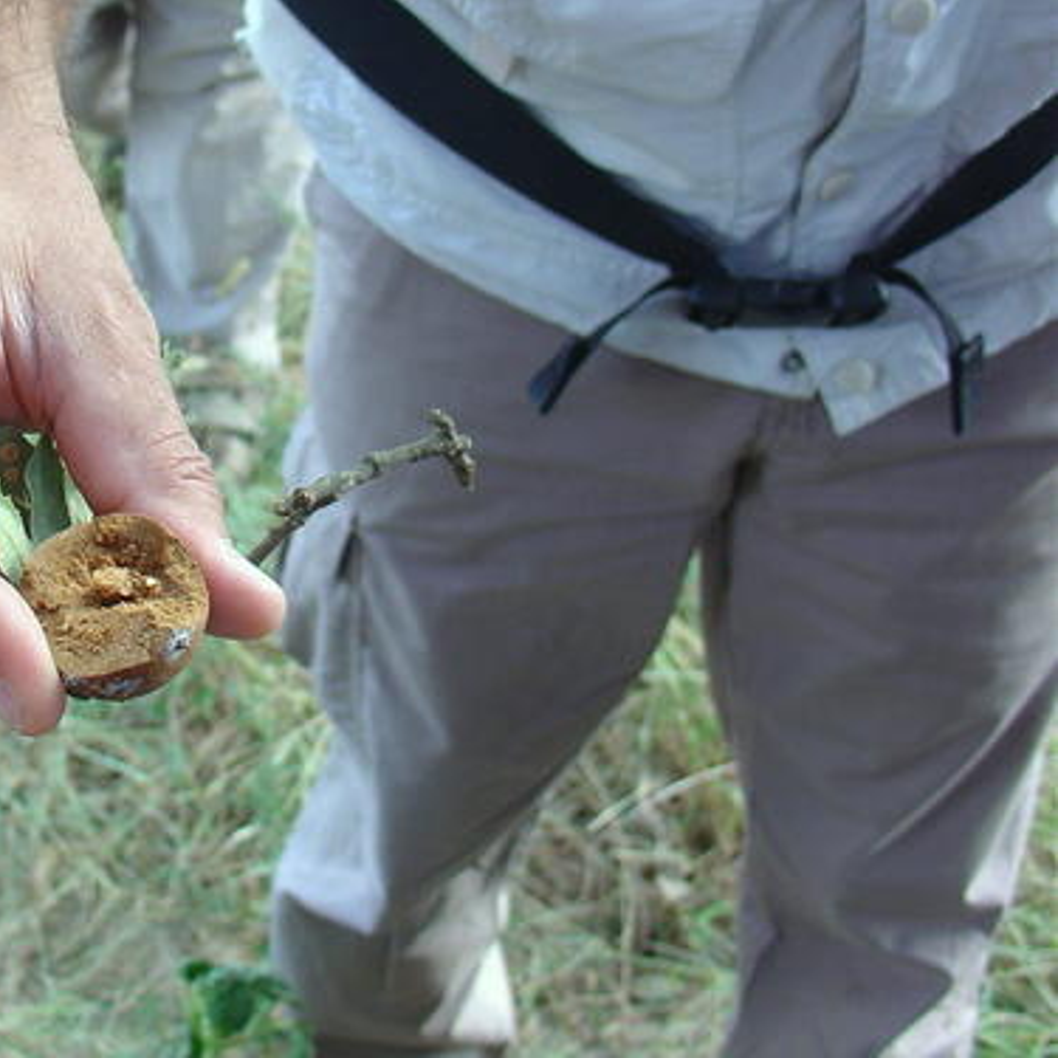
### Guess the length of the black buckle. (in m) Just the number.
0.072

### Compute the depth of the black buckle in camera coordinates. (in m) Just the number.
1.026

